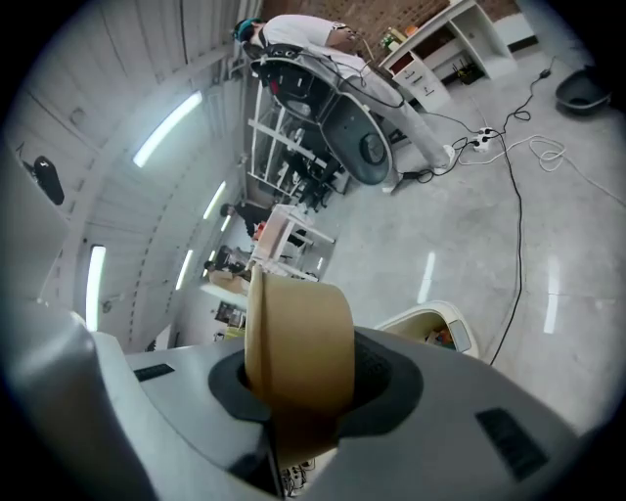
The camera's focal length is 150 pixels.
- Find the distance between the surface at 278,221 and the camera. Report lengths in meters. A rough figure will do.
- 1.37 meters
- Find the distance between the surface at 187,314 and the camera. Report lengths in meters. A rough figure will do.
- 3.49 meters
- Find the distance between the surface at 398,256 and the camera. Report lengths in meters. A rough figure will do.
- 0.86 meters
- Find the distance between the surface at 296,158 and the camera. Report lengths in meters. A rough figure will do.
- 2.11 meters
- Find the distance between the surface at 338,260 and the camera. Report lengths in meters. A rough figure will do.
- 1.42 meters
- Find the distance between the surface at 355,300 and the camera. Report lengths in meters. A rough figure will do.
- 1.02 meters
